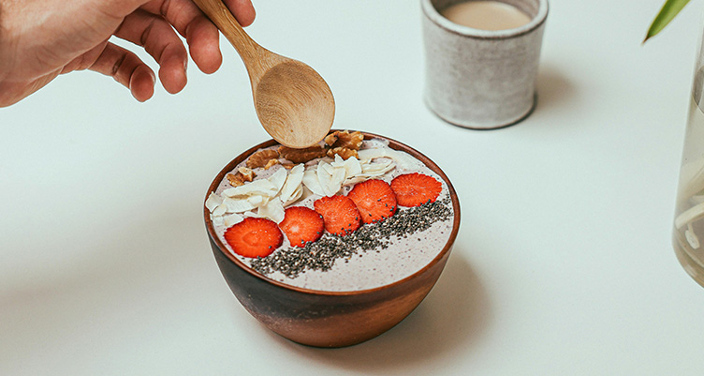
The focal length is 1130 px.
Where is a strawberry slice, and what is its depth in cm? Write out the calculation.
Position in the image: (254, 237)
Opposite edges: (225, 238), (283, 236)
Size in pixels = √((283 − 225)² + (238 − 236)²) = 58 px
Real size ≈ 3.0 cm
Distance from the camera = focal length × real size ÷ size in pixels = 1130 × 3.0 ÷ 58 = 58.4 cm
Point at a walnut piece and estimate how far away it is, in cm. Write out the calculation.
Position in the image: (301, 154)
Opposite edges: (280, 154), (325, 152)
Size in pixels = √((325 − 280)² + (154 − 152)²) = 45 px
Real size ≈ 2.5 cm
Distance from the camera = focal length × real size ÷ size in pixels = 1130 × 2.5 ÷ 45 = 62.8 cm
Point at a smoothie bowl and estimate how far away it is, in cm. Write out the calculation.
Position in the image: (332, 235)
Opposite edges: (211, 243), (458, 226)
Size in pixels = √((458 − 211)² + (243 − 226)²) = 248 px
Real size ≈ 12.8 cm
Distance from the camera = focal length × real size ÷ size in pixels = 1130 × 12.8 ÷ 248 = 58.3 cm
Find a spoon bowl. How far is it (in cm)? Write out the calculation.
Position in the image: (294, 104)
Opposite edges: (272, 67), (315, 142)
Size in pixels = √((315 − 272)² + (142 − 67)²) = 86 px
Real size ≈ 4.9 cm
Distance from the camera = focal length × real size ÷ size in pixels = 1130 × 4.9 ÷ 86 = 64.4 cm
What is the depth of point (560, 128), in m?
0.76
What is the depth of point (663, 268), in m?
0.66
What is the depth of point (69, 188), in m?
0.71
